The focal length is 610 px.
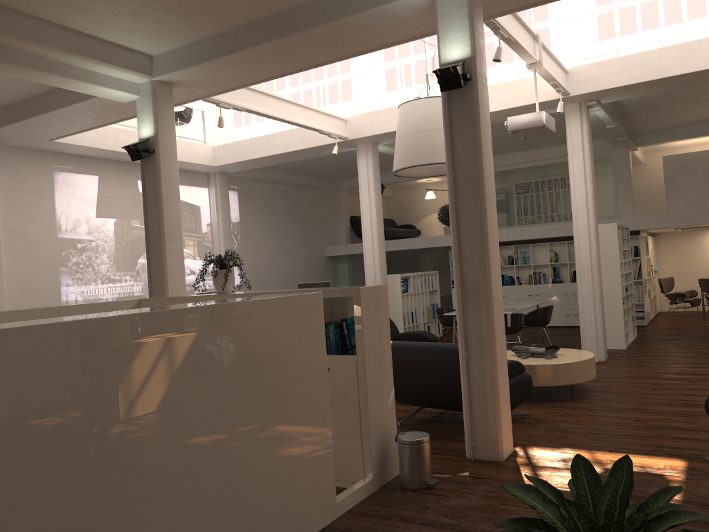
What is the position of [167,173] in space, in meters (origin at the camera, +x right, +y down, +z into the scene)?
(-2.72, -1.34, 8.92)

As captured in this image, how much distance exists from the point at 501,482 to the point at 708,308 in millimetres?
17279

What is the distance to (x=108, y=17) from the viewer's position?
7.43m

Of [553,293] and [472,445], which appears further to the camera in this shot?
[553,293]

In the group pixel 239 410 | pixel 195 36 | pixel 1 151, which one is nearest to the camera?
pixel 239 410

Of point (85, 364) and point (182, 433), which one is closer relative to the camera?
point (85, 364)

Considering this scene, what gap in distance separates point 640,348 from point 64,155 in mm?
12957

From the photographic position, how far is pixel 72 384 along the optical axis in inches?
125

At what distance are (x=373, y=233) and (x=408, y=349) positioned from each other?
6892mm

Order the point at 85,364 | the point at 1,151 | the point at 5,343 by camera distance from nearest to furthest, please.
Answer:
the point at 5,343 → the point at 85,364 → the point at 1,151

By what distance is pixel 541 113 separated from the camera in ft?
29.5

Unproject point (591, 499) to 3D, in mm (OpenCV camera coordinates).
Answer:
(1355, 1331, 3509)

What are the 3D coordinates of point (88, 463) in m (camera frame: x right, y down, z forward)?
(-1.40, 1.04, 3.23)

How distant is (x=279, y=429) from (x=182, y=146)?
1160 cm

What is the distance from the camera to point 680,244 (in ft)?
66.1

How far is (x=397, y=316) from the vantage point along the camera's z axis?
1495 centimetres

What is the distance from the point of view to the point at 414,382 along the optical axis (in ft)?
25.2

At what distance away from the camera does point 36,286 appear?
12.5 meters

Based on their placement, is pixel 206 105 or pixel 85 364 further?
pixel 206 105

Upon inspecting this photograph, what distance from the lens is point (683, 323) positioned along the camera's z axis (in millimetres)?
16783

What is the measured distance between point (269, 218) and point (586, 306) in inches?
408

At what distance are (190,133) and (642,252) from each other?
41.8 ft

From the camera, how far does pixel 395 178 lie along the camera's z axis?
2102 cm
